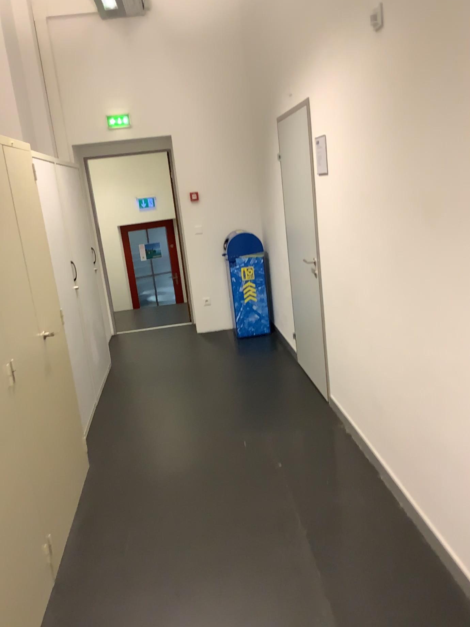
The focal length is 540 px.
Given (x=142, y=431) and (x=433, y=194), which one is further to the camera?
(x=142, y=431)

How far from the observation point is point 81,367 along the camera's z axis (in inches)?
154

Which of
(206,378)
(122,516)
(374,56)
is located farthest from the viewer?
(206,378)

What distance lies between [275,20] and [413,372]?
2.92 metres

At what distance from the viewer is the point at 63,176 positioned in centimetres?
425

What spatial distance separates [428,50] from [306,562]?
6.59 feet

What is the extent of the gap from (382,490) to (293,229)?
7.36 ft

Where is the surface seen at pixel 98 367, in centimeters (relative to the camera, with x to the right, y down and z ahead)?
(-116, 46, 462)

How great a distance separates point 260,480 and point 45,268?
161 cm

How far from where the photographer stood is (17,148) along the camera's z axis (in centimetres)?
244

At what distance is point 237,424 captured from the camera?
370 centimetres

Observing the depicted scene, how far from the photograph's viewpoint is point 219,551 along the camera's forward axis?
2.42 meters

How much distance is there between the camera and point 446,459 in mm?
2051

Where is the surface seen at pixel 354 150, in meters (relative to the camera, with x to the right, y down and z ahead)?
(0.57, -0.78, 2.60)

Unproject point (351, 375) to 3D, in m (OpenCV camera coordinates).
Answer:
(0.68, 0.36, 3.15)

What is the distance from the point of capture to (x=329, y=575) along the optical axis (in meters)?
2.22

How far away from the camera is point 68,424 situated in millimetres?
2979

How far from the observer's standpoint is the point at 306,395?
4.09m

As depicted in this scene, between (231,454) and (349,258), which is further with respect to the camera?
(231,454)

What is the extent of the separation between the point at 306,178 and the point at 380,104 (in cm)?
145

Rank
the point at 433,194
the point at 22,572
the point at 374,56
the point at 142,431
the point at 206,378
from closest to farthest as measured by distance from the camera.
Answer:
1. the point at 433,194
2. the point at 22,572
3. the point at 374,56
4. the point at 142,431
5. the point at 206,378

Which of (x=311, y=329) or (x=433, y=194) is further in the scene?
(x=311, y=329)

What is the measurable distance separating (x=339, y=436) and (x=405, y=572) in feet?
3.99
